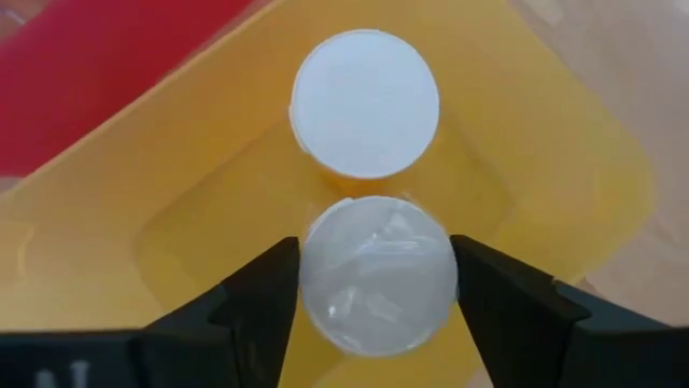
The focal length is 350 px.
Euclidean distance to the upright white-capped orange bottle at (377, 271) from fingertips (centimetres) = 1.4
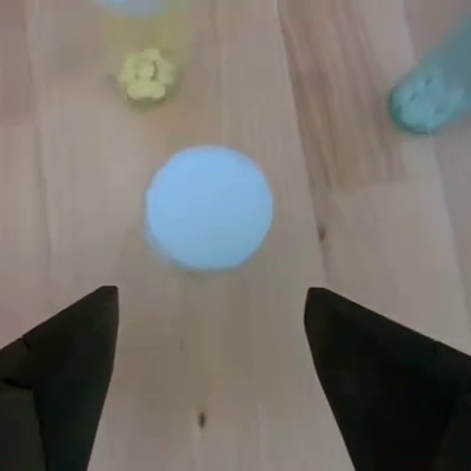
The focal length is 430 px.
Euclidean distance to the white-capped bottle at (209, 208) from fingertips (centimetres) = 3.5
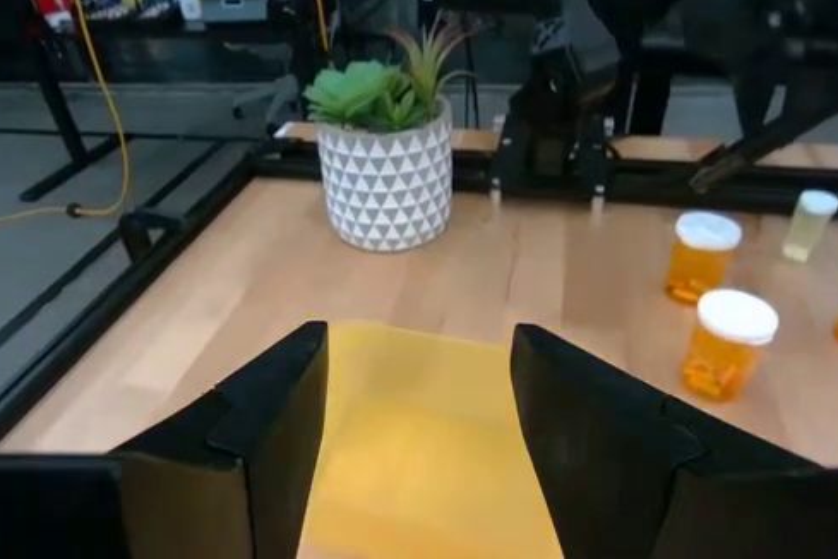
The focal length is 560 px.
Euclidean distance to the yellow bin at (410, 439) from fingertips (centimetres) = 28.2
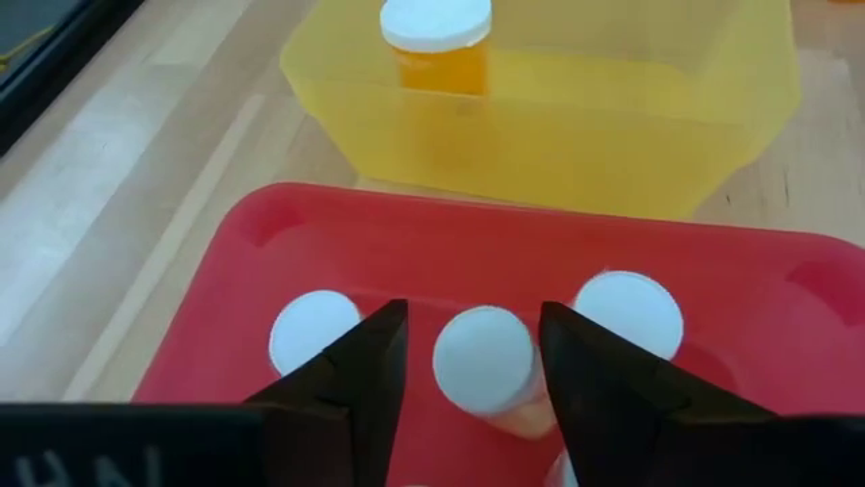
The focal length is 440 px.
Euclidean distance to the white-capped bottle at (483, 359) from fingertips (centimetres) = 0.9
